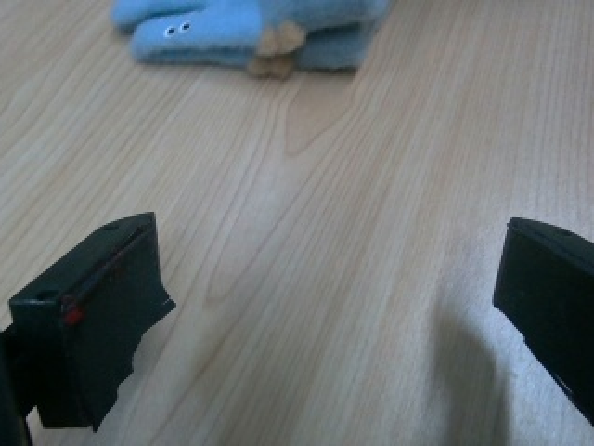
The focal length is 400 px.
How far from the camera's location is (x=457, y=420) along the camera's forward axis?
96mm

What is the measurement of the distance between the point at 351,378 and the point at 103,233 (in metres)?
0.069

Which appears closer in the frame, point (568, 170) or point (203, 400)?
point (203, 400)

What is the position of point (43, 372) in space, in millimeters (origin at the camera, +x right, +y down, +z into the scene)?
(-40, 24, 62)

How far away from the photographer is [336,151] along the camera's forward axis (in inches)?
5.64

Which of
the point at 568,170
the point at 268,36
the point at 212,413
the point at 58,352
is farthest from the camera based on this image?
the point at 268,36

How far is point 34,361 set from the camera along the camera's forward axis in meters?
0.062

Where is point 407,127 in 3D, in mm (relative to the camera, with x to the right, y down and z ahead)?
(40, -35, 147)

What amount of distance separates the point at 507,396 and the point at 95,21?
23.5cm

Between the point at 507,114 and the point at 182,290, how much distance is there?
12.8 cm

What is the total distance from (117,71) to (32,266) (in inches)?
3.79

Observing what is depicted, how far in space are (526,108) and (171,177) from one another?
0.131 m

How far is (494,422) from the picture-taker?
3.75 inches

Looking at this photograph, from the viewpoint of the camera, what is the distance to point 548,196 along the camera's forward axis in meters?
0.127

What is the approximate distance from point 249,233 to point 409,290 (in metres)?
0.051

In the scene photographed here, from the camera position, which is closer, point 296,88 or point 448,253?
point 448,253

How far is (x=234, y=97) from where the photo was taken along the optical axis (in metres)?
0.163

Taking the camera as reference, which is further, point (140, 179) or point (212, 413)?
point (140, 179)

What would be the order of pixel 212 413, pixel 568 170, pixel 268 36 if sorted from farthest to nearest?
1. pixel 268 36
2. pixel 568 170
3. pixel 212 413

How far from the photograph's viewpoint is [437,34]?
0.174m

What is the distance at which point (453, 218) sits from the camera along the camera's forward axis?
0.126 m

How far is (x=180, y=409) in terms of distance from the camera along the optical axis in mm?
102

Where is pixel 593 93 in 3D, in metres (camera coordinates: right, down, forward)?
(0.109, -0.048, 0.149)
